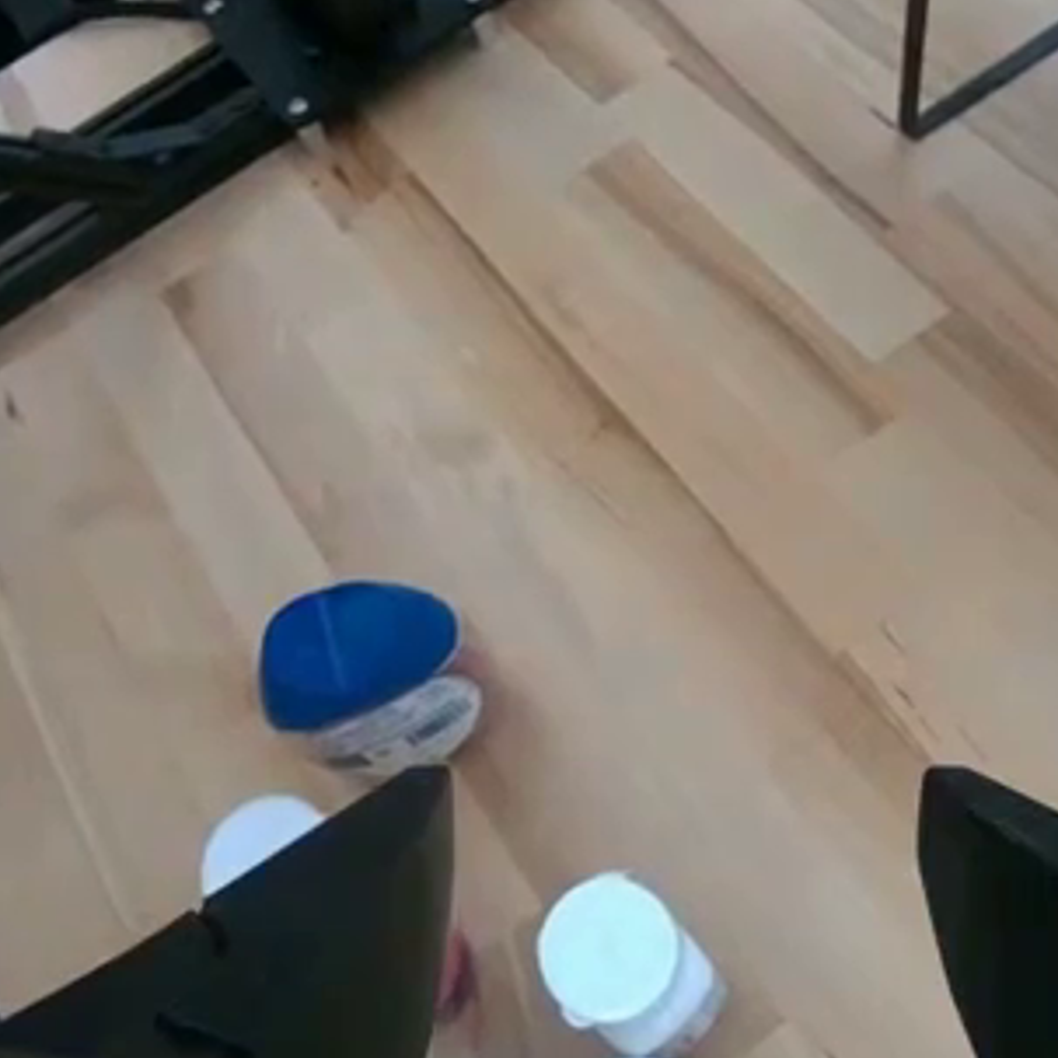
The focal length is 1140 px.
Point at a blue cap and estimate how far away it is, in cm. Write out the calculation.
Location: (364, 637)
Edges: (260, 682), (449, 609)
Size in the image = sqrt((449 - 260)**2 + (682 - 609)**2) = 203 px
Physical size ~ 6.4 cm
Depth = focal length * physical size / size in the image = 1140 * 6.4 / 203 = 35.9 cm
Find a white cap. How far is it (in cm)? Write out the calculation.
Location: (612, 927)
Edges: (550, 985), (670, 913)
Size in the image = sqrt((670 - 550)**2 + (985 - 913)**2) = 140 px
Physical size ~ 3.8 cm
Depth = focal length * physical size / size in the image = 1140 * 3.8 / 140 = 30.9 cm
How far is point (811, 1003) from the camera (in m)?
0.376
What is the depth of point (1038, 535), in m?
0.428
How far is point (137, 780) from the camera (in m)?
0.458
